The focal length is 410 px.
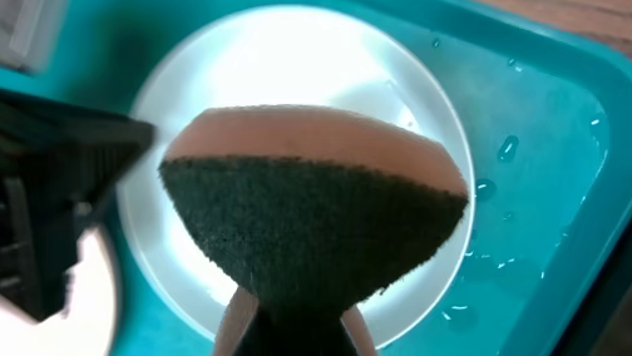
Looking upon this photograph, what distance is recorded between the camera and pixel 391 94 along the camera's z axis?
21.0cm

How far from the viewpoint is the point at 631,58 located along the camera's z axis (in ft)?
0.637

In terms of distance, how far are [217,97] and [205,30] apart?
0.116 feet

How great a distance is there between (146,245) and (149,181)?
0.126 feet

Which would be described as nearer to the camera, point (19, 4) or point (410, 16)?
point (19, 4)

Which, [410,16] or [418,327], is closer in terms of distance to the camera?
[410,16]

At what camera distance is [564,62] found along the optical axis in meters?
0.193

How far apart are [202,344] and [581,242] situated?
0.220 metres

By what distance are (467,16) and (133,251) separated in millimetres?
221

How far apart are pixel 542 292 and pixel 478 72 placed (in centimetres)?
11.6

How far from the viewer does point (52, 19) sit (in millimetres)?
125

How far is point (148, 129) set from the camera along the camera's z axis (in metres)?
0.214

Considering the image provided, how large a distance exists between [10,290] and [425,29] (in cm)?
21.1

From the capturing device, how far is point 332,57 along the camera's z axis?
21.1 cm

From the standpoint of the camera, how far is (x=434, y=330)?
0.228 meters

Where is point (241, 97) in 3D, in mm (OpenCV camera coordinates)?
(-41, -45, 222)

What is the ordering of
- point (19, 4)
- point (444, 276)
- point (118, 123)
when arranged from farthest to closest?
point (444, 276), point (118, 123), point (19, 4)

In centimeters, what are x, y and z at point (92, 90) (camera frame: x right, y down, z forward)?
(-13.7, -5.3, 24.1)

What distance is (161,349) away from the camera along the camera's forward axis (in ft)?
0.863

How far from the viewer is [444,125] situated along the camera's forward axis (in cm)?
20.8

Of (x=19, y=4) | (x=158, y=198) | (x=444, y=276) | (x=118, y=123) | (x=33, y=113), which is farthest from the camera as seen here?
(x=158, y=198)

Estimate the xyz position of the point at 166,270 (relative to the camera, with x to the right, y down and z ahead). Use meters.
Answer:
(-0.091, 0.056, 0.242)

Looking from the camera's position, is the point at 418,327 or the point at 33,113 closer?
the point at 33,113
